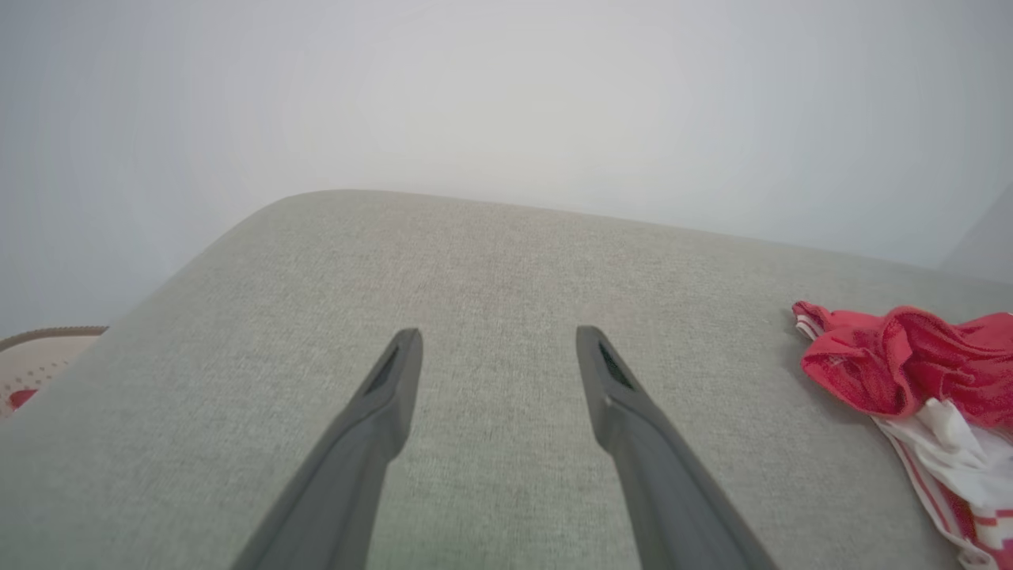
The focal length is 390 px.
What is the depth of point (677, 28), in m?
0.438
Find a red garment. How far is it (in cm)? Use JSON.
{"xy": [891, 361], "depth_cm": 18.6}
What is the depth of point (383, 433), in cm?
7.9
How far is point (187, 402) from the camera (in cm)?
20.0
